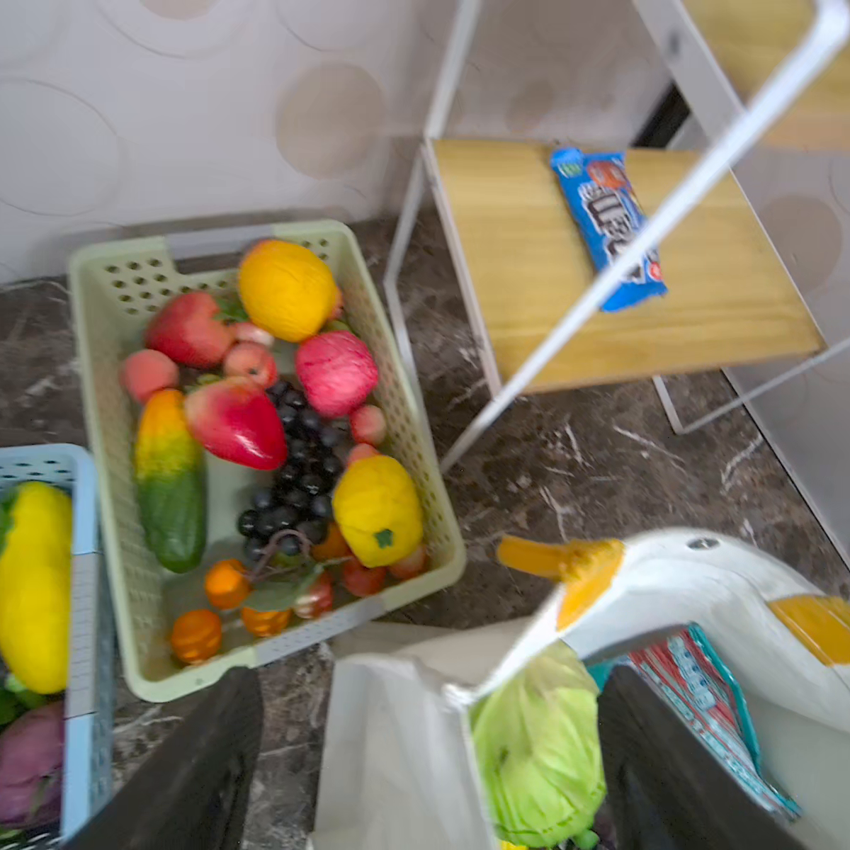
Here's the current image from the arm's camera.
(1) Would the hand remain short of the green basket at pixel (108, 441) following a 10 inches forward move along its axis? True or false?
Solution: False
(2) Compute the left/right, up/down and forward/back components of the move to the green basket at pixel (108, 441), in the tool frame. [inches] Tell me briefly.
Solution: Go 8.1 inches left, 2.3 inches down and 8.4 inches forward.
